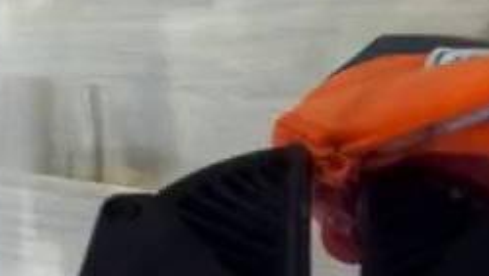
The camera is 25.8 centimeters above the table.
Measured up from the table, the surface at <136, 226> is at 16.9 centimeters.
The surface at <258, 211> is 15.5 centimeters above the table.
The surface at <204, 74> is 0.0 centimeters above the table.
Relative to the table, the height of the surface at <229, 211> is 15.7 centimeters.
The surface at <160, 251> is 17.2 centimeters above the table.
